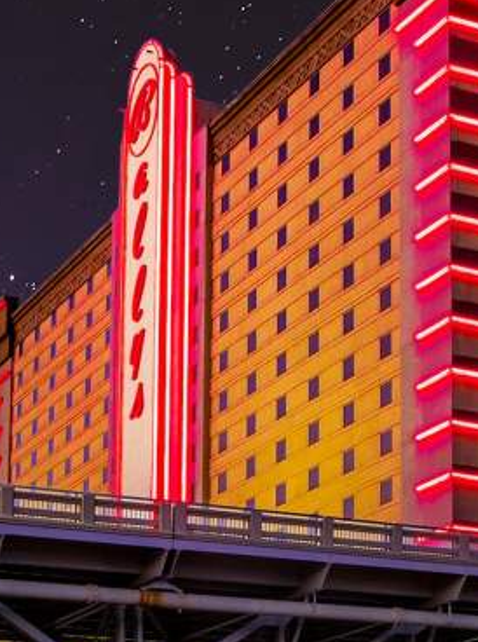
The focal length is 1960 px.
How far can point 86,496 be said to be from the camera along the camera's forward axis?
5407cm

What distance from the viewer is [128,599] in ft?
182

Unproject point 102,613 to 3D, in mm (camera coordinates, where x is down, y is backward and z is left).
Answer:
(8931, -59713, 4199)

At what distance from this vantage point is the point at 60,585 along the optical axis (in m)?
55.3

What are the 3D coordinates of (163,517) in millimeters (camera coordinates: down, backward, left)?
(5685, -56747, 2204)

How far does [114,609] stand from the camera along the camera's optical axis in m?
58.3

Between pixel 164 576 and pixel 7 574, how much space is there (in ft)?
15.2

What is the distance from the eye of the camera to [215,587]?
5999cm

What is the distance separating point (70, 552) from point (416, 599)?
38.5ft

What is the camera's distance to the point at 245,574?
58328mm

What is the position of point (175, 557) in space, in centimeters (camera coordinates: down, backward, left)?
(684, -5661, 185)

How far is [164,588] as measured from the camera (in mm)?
56852

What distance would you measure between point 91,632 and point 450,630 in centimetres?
1236

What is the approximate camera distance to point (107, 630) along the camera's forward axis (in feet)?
196

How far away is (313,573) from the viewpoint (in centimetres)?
5876

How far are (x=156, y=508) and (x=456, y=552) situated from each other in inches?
390
